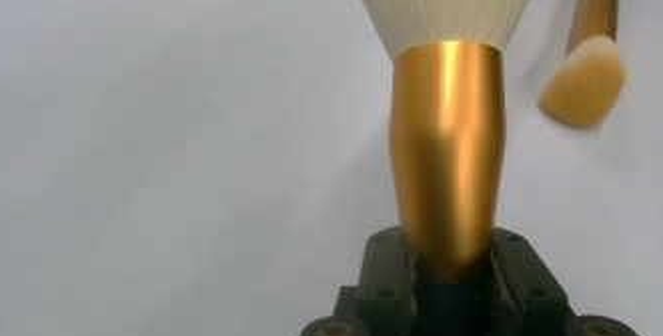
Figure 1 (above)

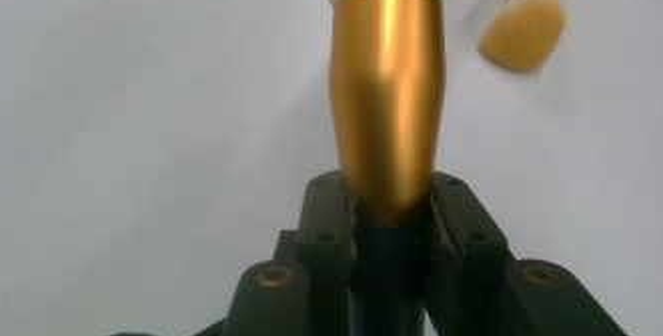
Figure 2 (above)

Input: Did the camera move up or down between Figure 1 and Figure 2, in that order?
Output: down
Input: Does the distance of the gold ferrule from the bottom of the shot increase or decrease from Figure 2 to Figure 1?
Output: decrease
